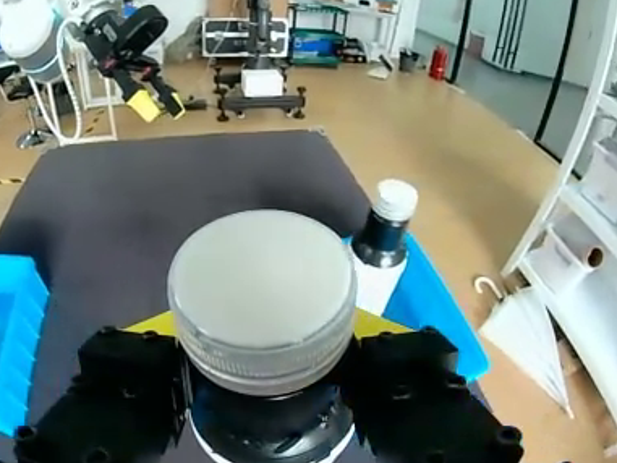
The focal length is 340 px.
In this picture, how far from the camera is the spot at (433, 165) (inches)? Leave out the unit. 89.0
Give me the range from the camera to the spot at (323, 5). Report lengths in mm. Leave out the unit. 3437
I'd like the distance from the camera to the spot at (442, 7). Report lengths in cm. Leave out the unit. 353.5
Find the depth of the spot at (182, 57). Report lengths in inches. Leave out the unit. 133.6
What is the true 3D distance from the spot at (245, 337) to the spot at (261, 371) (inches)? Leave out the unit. 0.4
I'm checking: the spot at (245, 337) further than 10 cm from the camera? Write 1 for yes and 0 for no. 0
